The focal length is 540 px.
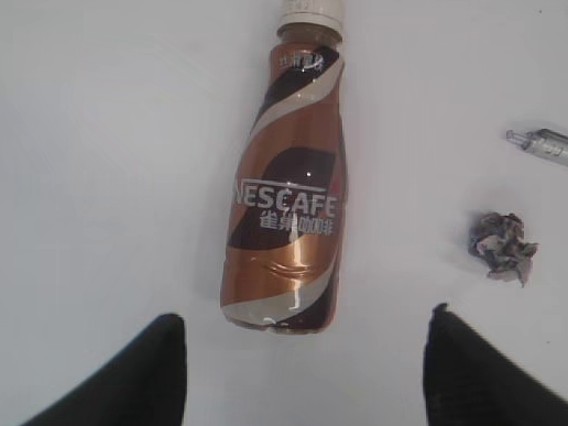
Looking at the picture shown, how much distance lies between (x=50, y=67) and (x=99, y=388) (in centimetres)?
24.6

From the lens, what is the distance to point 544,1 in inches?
12.28

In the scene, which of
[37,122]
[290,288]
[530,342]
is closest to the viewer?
[290,288]

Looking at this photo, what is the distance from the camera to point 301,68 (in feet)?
0.85

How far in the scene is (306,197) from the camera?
246 mm

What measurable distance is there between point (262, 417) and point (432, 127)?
190 mm

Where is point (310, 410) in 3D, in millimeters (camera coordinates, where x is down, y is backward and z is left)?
(111, -307, -15)

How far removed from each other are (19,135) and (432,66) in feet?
0.75

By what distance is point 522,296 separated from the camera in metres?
0.32

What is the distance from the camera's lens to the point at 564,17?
313mm

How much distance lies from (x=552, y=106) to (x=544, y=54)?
3.0 centimetres

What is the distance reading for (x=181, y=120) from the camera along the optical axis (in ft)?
0.97

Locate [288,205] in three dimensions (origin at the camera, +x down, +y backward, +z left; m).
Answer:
(-0.004, -0.246, -0.002)

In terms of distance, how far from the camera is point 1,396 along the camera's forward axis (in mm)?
292

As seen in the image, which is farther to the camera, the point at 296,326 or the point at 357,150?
the point at 357,150

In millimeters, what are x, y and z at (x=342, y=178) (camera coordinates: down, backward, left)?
(-16, -260, -28)

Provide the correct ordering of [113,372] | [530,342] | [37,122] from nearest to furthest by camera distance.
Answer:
[113,372] → [37,122] → [530,342]

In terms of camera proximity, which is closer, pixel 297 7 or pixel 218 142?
pixel 297 7

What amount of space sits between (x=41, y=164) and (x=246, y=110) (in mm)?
112

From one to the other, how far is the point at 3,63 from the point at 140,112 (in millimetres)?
73

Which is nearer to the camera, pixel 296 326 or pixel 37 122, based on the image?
pixel 296 326

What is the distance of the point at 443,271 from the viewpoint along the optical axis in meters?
0.31

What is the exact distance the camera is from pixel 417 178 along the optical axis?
309mm
